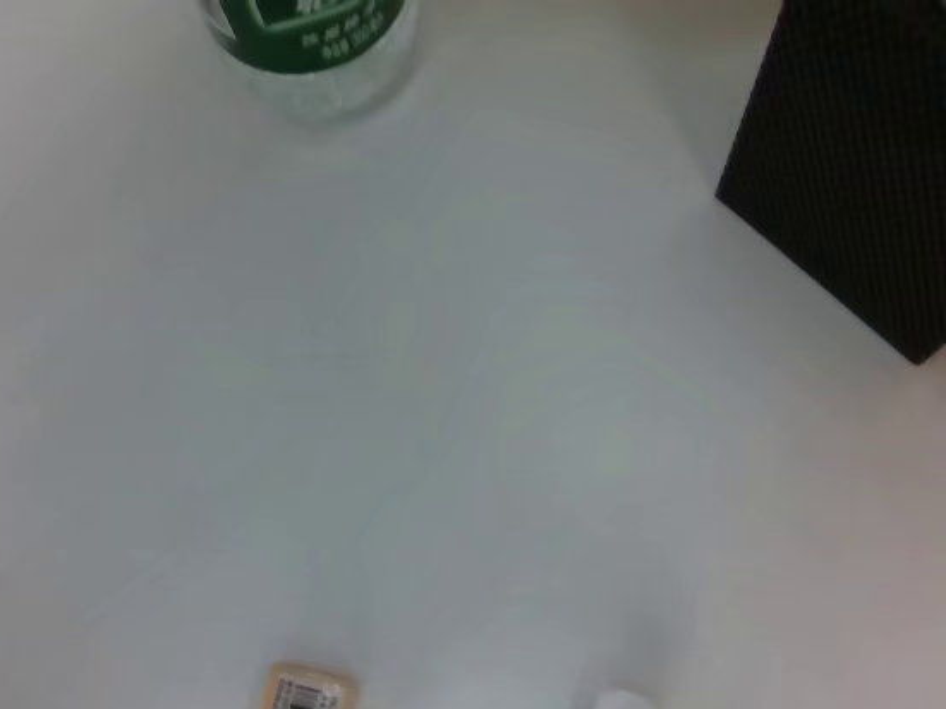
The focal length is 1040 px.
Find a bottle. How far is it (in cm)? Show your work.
Location: (318, 59)
Opposite edges: (227, 60), (406, 60)
Apparent size = 406 - 227 = 179 px
Real size ~ 5.1 cm
Distance from the camera = focal length * real size / apparent size = 1040 * 5.1 / 179 = 29.6 cm
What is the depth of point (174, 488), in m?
0.286
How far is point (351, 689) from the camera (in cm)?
26.3
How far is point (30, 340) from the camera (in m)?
0.303
